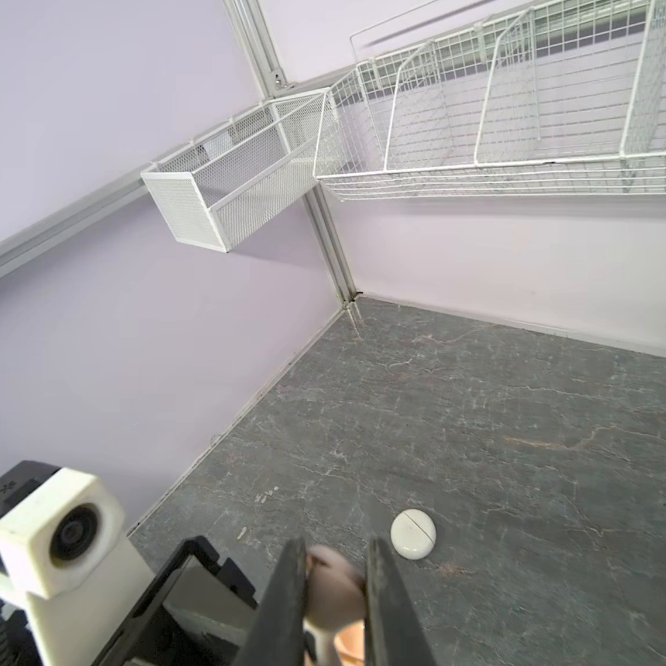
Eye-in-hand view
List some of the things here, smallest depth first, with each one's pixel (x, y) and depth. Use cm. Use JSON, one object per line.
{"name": "white round object", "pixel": [413, 532], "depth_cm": 43.4}
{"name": "white wire basket", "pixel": [265, 195], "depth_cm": 54.2}

